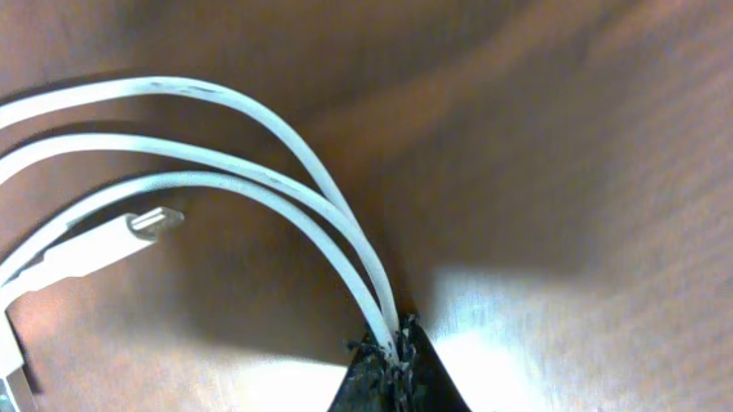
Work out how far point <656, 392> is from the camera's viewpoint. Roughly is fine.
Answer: It's roughly 10 cm from the lens.
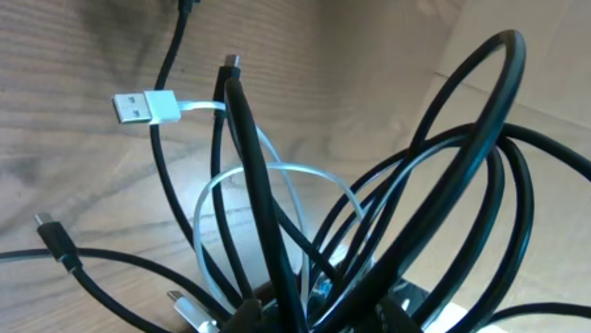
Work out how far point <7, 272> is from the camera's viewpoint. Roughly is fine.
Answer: It's roughly 22 cm from the lens.
